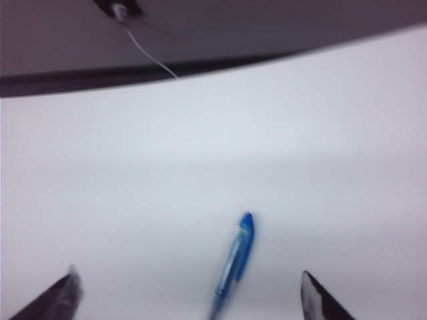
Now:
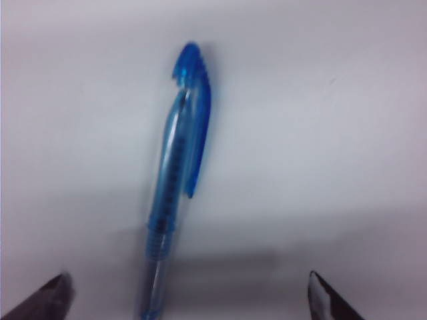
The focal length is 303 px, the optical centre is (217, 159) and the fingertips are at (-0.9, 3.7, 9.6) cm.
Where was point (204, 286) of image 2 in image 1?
out of view
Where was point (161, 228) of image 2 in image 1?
[222, 294]
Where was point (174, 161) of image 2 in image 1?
[233, 261]
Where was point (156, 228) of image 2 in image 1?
[220, 294]
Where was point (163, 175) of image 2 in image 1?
[228, 268]
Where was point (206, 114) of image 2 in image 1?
[251, 242]
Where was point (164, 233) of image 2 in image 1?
[223, 297]
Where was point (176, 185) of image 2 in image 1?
[232, 273]
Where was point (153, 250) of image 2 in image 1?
[217, 305]
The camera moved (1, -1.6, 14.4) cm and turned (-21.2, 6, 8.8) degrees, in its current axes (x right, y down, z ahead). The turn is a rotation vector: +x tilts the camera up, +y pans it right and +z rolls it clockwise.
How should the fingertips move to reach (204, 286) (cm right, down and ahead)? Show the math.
Match in image 1: out of view, so can't triangulate
Depth by eye ≈ 13.6 cm
Right of the camera = (x − centre x) × depth / focal length = (204 − 217) × 13.6 / 303 = -0.6 cm
Down from the camera = (y − centre y) × depth / focal length = (286 − 159) × 13.6 / 303 = 5.7 cm
From the fingertips = (right, down, depth) − fingertips = (-0.6, 5.7, 13.6) − (-0.9, 3.7, 9.6) = (0.3, 2.0, 4.0) cm
If I closed now, would that point be between the fingertips? no
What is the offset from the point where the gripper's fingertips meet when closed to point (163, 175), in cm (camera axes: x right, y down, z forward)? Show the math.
Match in image 1: (228, 268)
Lens distortion: small
Corrected for the turn = (228, 268) rotated by (21.2, -6, -8.8) degrees = (204, 151)
Parallax in x = 204 − 163 = 41 px
Pixels from centre = 204 − 217 = -13 px
Depth = (focal length × move right − pixels from centre × move ahead) / parallax = (303 × 1 − (-13) × 14.4) / 41 = (303 − (-187.2)) / 41 = 490.2 / 41 = 12.0 cm
Right of the camera = (x − centre x) × depth / focal length = (163 − 217) × 12.0 / 303 = -2.1 cm
Down from the camera = (y − centre y) × depth / focal length = (175 − 159) × 12.0 / 303 = 0.6 cm
From the fingertips = (right, down, depth) − fingertips = (-2.1, 0.6, 12.0) − (-0.9, 3.7, 9.6) = (-1.2, -3.1, 2.4) cm
If I closed now, would that point be between the fingertips? no
